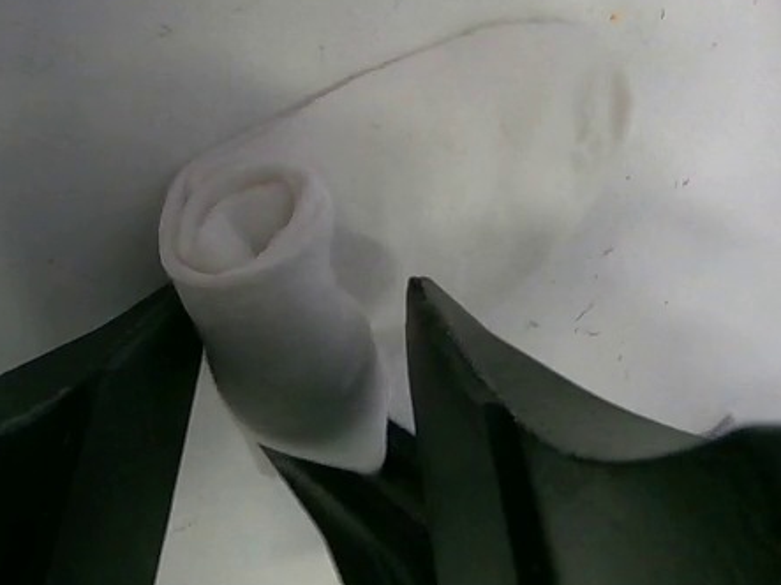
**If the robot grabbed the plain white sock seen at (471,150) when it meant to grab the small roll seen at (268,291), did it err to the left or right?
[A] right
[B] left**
A

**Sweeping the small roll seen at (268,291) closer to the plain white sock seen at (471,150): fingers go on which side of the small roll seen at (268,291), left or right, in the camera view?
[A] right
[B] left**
B

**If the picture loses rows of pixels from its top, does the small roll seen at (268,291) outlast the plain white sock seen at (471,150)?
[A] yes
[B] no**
A

